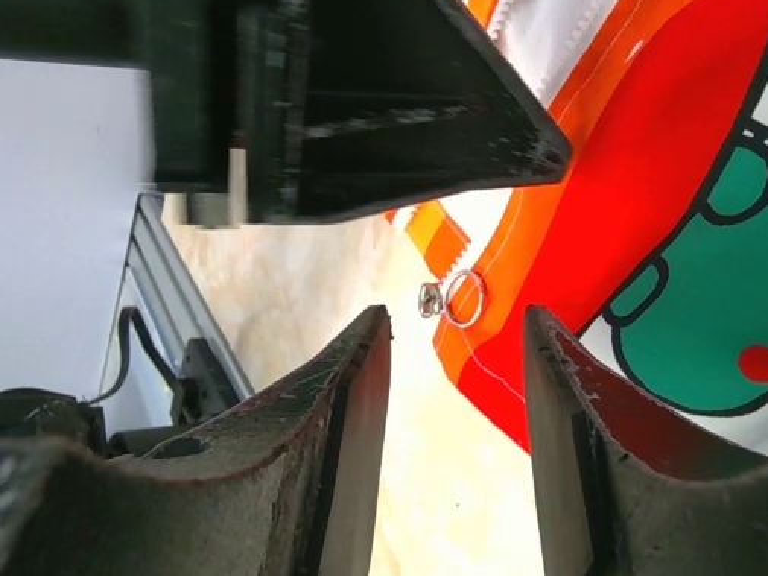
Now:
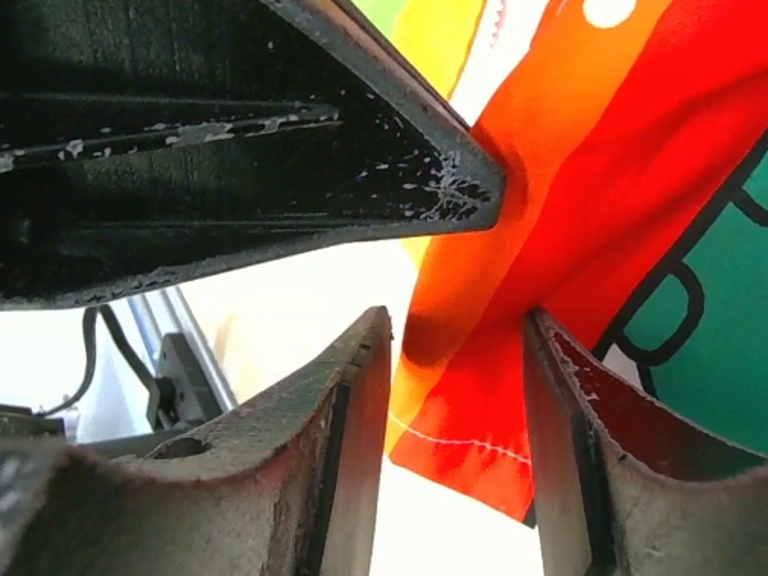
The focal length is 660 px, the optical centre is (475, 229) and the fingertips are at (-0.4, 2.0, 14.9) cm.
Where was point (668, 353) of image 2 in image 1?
[634, 317]
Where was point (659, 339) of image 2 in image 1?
[630, 308]
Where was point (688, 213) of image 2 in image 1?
[670, 218]
